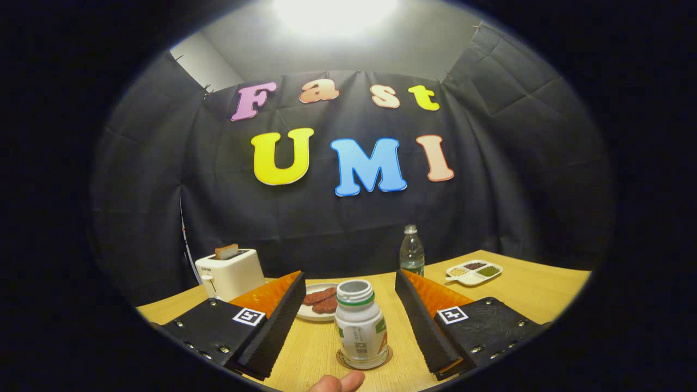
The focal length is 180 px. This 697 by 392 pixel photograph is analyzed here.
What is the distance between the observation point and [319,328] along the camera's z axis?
0.838 feet

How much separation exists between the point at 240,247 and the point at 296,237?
0.921ft

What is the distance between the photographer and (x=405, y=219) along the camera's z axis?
0.769m

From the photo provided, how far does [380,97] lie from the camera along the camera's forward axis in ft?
2.718

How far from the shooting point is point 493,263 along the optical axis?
40.6cm

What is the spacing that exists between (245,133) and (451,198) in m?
1.103

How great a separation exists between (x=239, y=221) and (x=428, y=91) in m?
1.344

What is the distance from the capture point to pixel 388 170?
0.785m

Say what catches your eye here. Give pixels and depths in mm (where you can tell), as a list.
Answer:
- round coaster [387, 356]
- white toaster [230, 273]: 278 mm
- clear water bottle [412, 252]
- plate [311, 312]: 298 mm
- wooden table [539, 288]
- small white bottle [359, 325]

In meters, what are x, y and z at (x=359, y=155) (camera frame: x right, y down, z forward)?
(0.025, -0.246, 0.790)

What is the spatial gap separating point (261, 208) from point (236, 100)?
32.70 inches

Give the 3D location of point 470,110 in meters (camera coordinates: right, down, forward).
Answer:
(0.690, -0.623, 0.745)

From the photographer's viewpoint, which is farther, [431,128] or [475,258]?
[431,128]

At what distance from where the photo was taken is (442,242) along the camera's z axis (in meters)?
0.756

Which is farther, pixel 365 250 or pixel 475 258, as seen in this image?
pixel 365 250

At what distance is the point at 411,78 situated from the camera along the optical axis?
851 mm

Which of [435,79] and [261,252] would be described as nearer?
[261,252]

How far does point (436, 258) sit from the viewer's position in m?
0.750
